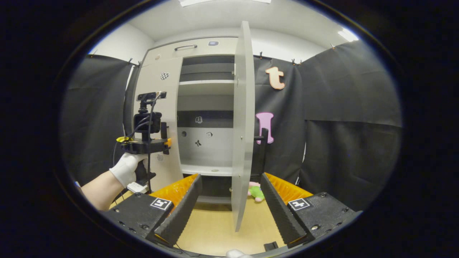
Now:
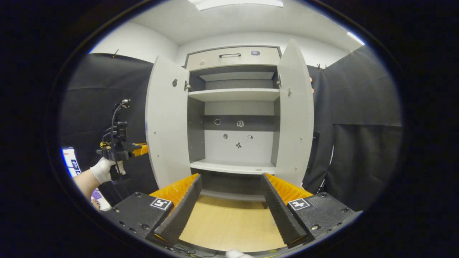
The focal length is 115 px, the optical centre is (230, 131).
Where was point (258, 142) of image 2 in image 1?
[218, 139]
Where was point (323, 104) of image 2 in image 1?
[294, 100]
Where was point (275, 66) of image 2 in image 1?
[233, 56]
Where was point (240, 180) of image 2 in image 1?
[202, 180]
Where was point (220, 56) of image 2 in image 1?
[176, 48]
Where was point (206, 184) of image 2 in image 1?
hidden
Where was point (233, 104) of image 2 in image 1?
[191, 99]
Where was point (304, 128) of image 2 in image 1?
[244, 124]
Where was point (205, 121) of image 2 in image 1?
hidden
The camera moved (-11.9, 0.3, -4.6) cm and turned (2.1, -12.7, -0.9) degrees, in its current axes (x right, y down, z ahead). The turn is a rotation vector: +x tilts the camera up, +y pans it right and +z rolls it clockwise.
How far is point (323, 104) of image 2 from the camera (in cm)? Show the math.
In image 1: (294, 100)
Lens distortion: too large to triangulate
Depth by eye ~ 87.3 cm
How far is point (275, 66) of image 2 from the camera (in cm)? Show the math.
In image 1: (233, 56)
Lens distortion: too large to triangulate
Depth by eye ~ 46.8 cm
